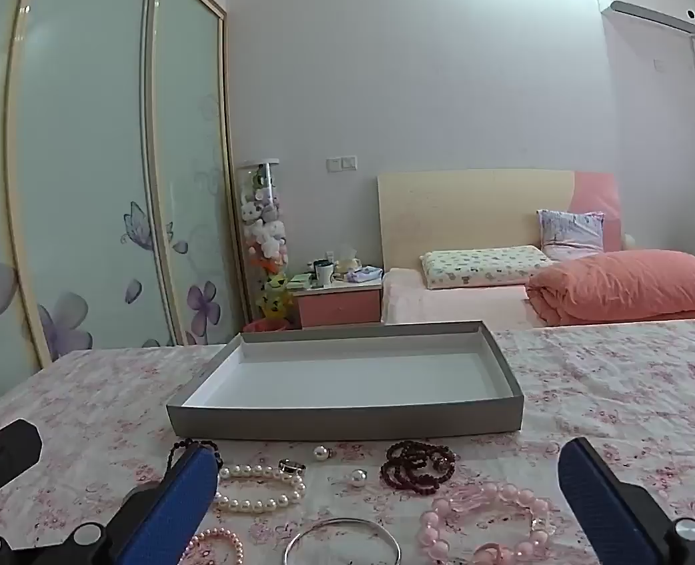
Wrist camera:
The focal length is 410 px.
**camera-to-bed at <517, 295> minus camera-to-spot at pixel <83, 275>?**
0.52 m behind.

**camera to the spot at pixel <313, 4> distance pls**
Its depth is about 2.15 m.

**How far does the empty grey tray at <343, 421> lie from the point of view of this shot?**
About 0.33 m.

**Does the spot at pixel <175, 278> fall at a range of less than 3 m from the camera? Yes or no?**
yes

**Guess how far the spot at pixel <588, 180> is from the lens.**
2.14 m from the camera.

**Need to know how much deeper the spot at pixel <377, 171> is than the spot at pixel <185, 291>.**
About 0.51 m.

**Checking: how far is the empty grey tray at <343, 421> from the bed at <517, 295>?**
Around 1.55 m, point to point.

